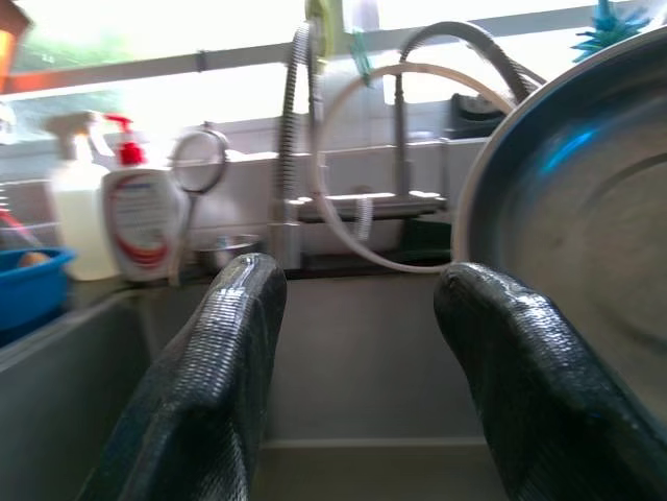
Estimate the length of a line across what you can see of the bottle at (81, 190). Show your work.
True span ≈ 20.4 cm
Edge pixels: (76, 113), (87, 280)
Apparent span = √((87 - 76)² + (280 - 113)²) = 167 px
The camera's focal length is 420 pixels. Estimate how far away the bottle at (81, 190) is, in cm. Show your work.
Distance from the camera = focal length · true span / apparent span = 420 · 20.4 / 167 = 51.3 cm
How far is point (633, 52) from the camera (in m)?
0.176
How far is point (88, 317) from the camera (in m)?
0.416
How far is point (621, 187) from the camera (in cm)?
18.9
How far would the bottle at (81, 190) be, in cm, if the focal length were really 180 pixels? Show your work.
Distance from the camera = focal length · true span / apparent span = 180 · 20.4 / 167 = 22.0 cm
